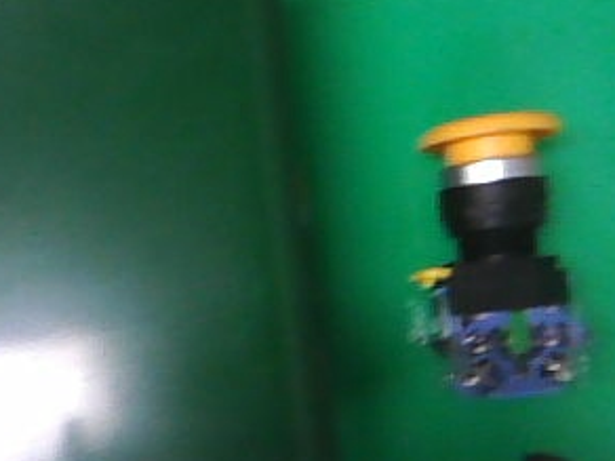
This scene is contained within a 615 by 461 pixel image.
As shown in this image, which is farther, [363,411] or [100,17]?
[363,411]

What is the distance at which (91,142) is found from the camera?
0.244 m

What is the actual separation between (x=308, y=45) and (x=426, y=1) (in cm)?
3.9

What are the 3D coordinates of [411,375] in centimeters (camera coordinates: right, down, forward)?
(3.0, 4.3, 31.1)

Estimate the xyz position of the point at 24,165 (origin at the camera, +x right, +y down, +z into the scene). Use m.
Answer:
(-0.067, -0.016, 0.241)

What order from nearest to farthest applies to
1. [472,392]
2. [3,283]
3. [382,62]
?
[3,283] < [472,392] < [382,62]

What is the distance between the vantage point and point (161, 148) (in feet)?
0.805

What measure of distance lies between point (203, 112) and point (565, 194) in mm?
128

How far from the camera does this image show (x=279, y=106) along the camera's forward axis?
25.2 cm

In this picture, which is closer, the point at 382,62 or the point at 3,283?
the point at 3,283

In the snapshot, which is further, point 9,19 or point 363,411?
point 363,411

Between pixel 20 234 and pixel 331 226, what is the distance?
107mm

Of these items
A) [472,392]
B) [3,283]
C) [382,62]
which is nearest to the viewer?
[3,283]

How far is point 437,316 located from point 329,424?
0.223ft

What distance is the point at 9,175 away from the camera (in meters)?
0.240

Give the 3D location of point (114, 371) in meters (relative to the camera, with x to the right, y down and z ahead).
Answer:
(-0.044, 0.033, 0.235)

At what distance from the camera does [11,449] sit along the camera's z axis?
0.230 meters

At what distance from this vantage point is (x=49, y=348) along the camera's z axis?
235 mm

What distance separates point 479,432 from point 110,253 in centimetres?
13.0

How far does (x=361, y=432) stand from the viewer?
306mm

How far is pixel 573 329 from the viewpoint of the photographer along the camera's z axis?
28.9 cm

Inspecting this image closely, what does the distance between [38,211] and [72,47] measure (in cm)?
4.1

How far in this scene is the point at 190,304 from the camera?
240 mm
